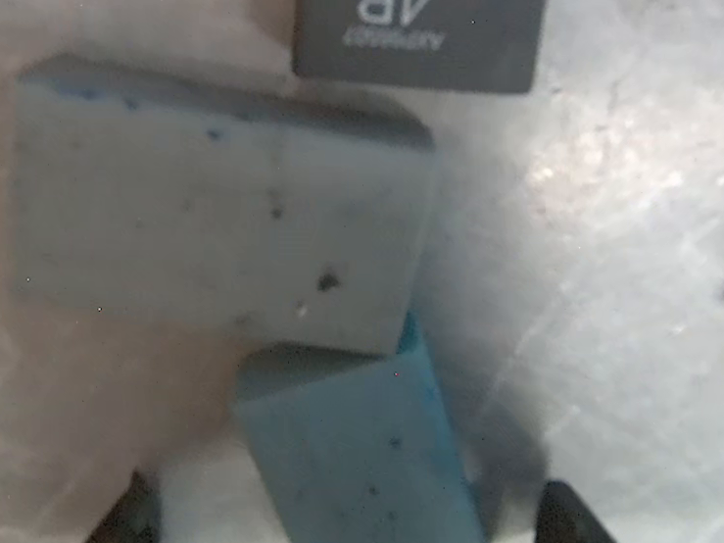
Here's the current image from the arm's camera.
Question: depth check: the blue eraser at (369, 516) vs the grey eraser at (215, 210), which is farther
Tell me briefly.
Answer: I think the blue eraser.

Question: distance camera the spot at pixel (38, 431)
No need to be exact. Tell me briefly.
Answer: Roughly 95 mm.

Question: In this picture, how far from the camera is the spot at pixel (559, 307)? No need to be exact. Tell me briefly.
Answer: It's 90 mm away.

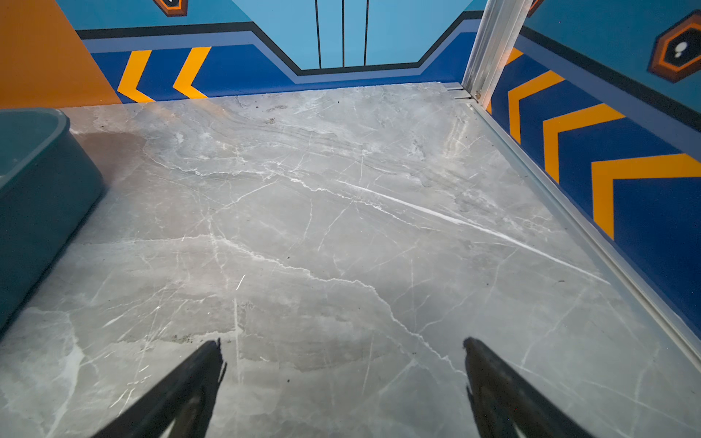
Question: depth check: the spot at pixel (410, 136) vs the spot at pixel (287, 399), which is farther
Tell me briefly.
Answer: I think the spot at pixel (410, 136).

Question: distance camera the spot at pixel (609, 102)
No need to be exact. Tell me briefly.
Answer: Roughly 255 mm.

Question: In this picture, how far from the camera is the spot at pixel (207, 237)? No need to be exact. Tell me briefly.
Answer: It's 214 mm away.

